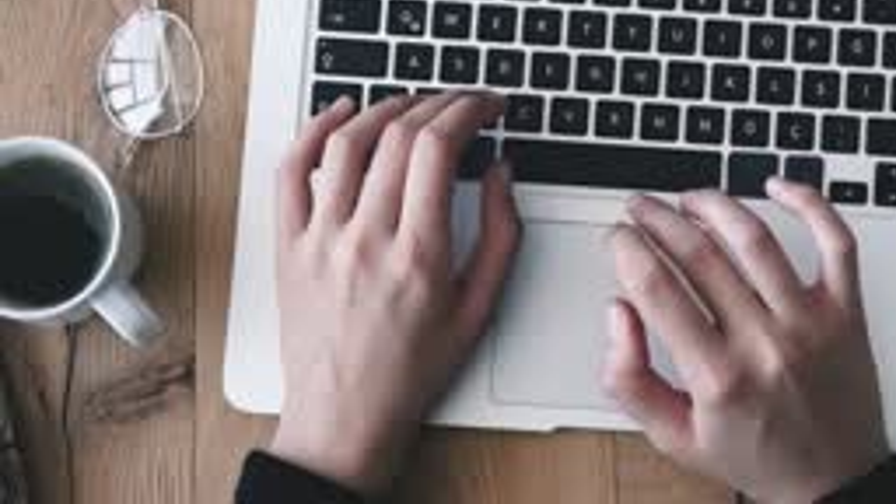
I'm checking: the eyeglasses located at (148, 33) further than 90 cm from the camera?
Yes.

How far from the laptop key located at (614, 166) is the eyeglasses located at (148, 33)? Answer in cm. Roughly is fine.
21 cm.

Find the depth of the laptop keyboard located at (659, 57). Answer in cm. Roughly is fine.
113 cm.

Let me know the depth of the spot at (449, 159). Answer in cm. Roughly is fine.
109 cm.

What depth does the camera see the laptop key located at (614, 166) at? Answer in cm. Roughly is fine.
112 cm.

